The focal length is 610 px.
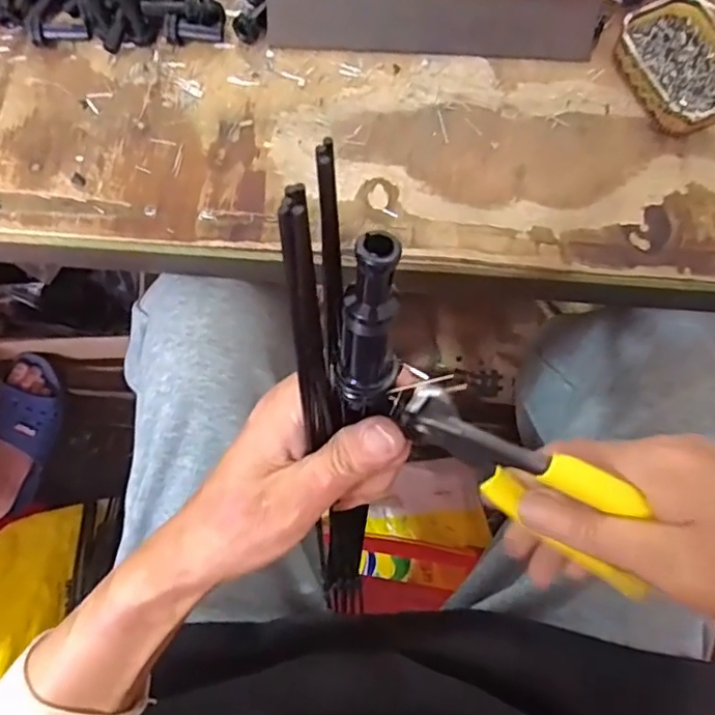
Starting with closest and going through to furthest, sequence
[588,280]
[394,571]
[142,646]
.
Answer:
[142,646], [588,280], [394,571]

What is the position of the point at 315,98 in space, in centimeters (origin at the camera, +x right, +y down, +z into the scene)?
(-2.8, -17.5, 42.0)

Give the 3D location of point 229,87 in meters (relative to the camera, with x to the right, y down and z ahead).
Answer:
(-0.086, -0.183, 0.422)

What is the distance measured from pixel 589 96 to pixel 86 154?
334mm

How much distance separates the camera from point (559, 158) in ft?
1.296

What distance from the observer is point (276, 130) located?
1.359 ft

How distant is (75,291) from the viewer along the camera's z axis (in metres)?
0.974

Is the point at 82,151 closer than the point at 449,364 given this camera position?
Yes

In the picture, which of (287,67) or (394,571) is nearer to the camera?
(287,67)

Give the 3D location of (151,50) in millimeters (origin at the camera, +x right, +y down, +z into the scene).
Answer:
(-142, -213, 433)

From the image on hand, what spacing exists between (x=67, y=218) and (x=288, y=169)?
0.478 feet

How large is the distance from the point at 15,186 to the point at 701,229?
0.439 metres

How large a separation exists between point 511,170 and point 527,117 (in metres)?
0.041

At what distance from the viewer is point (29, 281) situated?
986 mm

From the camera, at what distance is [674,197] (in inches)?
15.02

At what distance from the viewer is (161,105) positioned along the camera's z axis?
16.65 inches

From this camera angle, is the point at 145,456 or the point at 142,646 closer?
the point at 142,646

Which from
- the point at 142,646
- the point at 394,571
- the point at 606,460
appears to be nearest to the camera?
the point at 606,460

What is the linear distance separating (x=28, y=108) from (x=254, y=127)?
15.6 cm

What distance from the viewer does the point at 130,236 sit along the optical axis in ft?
1.307

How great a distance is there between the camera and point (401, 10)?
0.417 metres

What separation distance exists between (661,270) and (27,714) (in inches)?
16.20

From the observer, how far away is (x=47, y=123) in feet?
1.385
